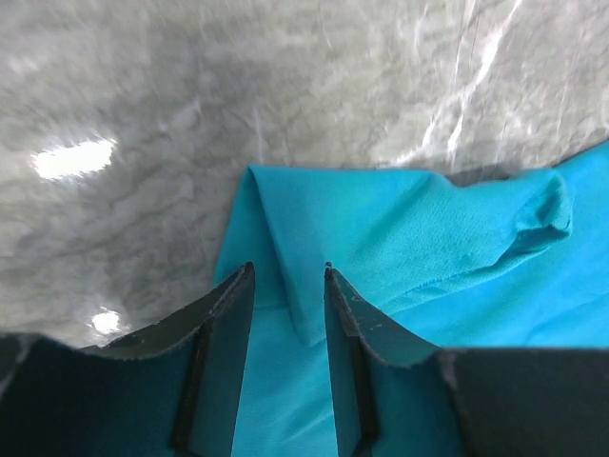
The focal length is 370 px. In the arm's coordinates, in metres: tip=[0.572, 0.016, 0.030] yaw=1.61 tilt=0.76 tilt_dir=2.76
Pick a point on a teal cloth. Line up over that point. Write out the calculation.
Teal cloth: pixel (487, 264)
Going straight down, the gripper lands at: (285, 272)
Offset right in the image: about 0.085 m
Offset up in the image: about 0.001 m
Image right, in the arm's axes = (cos(yaw), sin(yaw)) = (cos(1.61), sin(1.61)) = (-0.039, 0.999)
Image up, in the arm's axes = (-sin(yaw), cos(yaw)) = (-0.999, -0.039)
Move = offset right * image right + offset up * image up = 0.085 * (-0.039, 0.999) + 0.001 * (-0.999, -0.039) = (-0.004, 0.085) m
Target = tip + move = (0.572, 0.016) + (-0.004, 0.085) = (0.568, 0.101) m
Distance to move = sqrt((-0.004)^2 + 0.085^2) = 0.085 m
Lined up already (within 0.02 m)? 0.085 >= 0.02, so no
